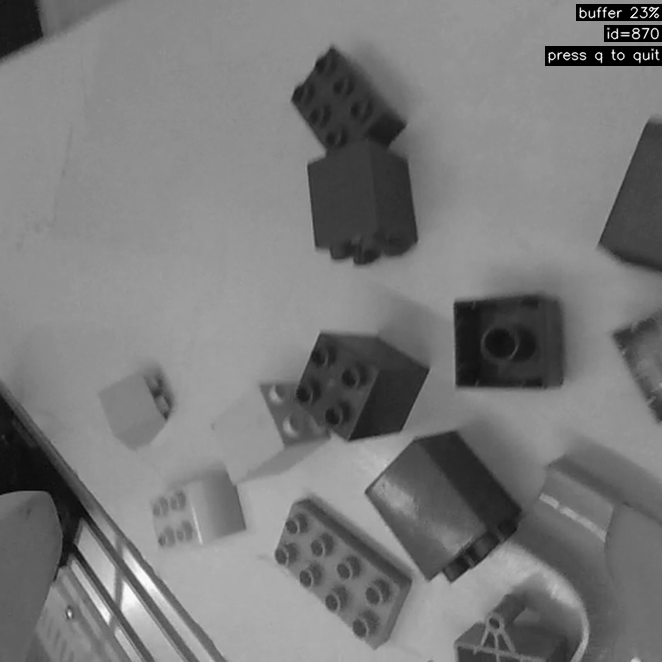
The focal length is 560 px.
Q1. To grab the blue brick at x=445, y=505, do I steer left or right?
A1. Right.

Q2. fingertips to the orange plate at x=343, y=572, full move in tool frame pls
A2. 0.5 cm to the right, 13.0 cm down and 9.5 cm forward.

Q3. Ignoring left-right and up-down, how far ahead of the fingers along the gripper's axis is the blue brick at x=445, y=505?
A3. 7.2 cm.

